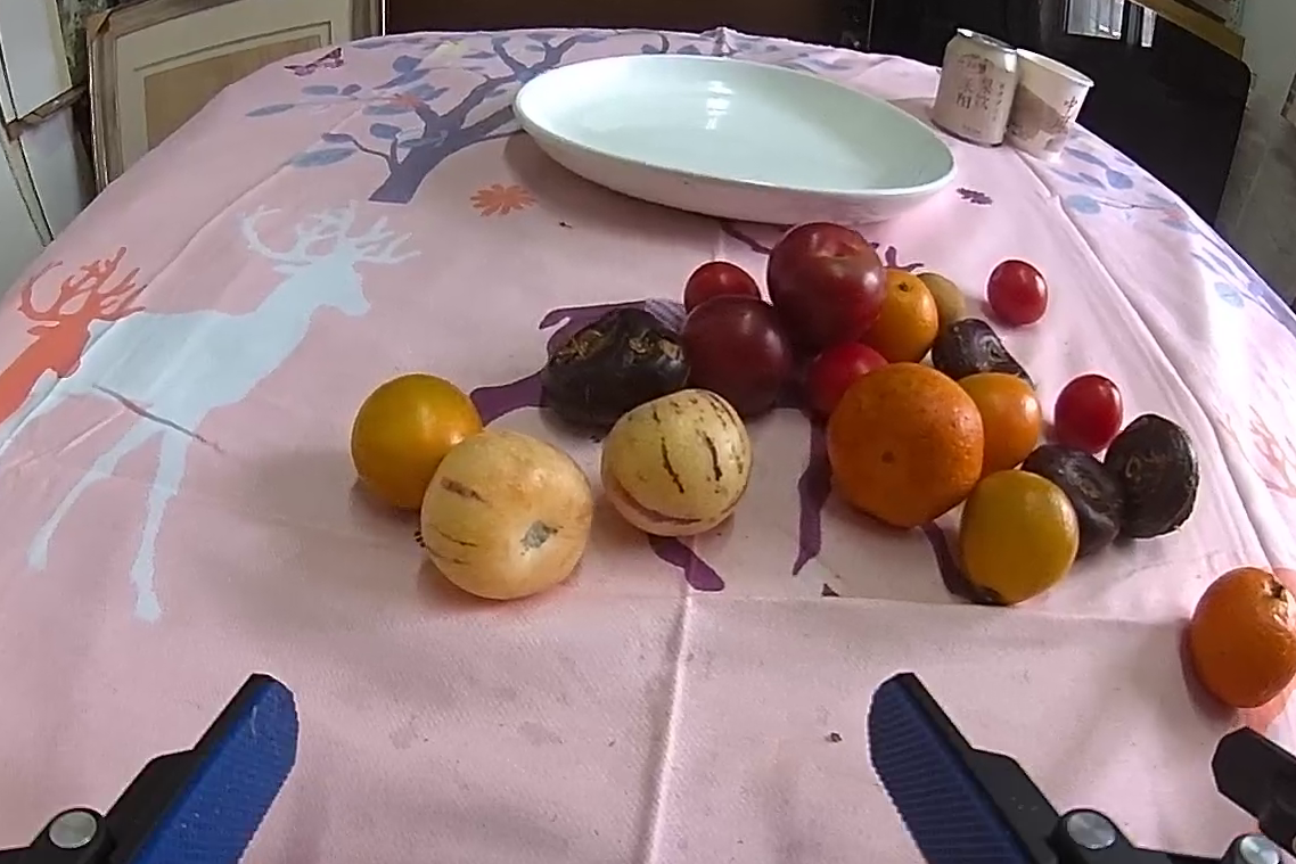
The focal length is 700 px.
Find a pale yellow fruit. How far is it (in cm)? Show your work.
Pixel: (677, 460)
Endpoints: (605, 490), (750, 442)
Size in pixels = sqrt((750 - 605)^2 + (490 - 442)^2) = 153 px
Actual size: about 3.9 cm
Depth = focal length * actual size / size in pixels = 700 * 3.9 / 153 = 17.8 cm
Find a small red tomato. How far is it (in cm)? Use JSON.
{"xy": [1018, 290], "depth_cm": 26.2}
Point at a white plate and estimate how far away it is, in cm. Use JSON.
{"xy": [714, 136], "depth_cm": 38.9}
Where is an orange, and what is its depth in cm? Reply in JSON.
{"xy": [904, 439], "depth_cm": 17.3}
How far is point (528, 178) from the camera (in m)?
0.344
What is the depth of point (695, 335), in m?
0.214
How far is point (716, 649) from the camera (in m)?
0.169
